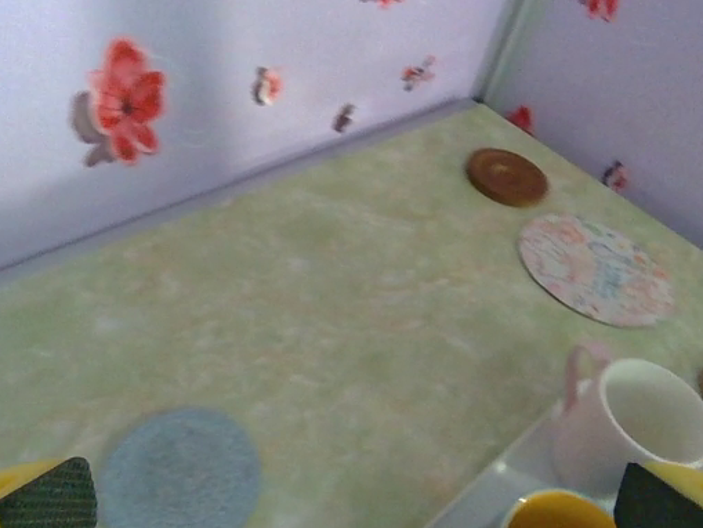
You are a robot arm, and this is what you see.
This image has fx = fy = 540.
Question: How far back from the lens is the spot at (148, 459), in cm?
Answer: It's 37.4 centimeters away.

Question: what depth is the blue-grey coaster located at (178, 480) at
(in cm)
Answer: Depth: 36.8 centimeters.

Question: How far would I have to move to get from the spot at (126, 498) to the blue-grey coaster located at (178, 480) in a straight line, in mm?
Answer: roughly 35 millimeters

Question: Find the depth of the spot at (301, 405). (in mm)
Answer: Estimated at 433 millimeters.

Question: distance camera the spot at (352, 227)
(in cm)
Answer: The camera is 59.5 centimeters from the spot at (352, 227).

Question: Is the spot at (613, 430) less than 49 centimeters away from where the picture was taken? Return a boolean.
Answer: true

